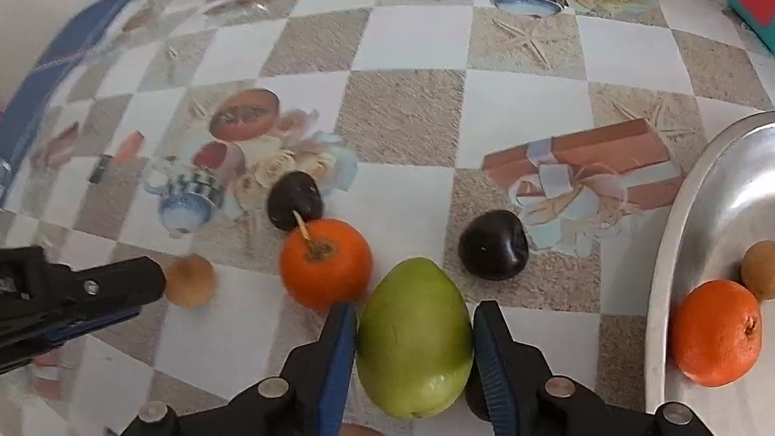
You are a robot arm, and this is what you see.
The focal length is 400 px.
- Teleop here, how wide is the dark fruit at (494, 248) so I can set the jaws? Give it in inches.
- 1.0 in.
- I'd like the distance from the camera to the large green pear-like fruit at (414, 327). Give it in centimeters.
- 11.3 cm.
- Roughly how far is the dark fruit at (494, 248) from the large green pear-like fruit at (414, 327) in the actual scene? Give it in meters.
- 0.046 m.
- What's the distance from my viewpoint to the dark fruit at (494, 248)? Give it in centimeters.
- 14.2 cm.
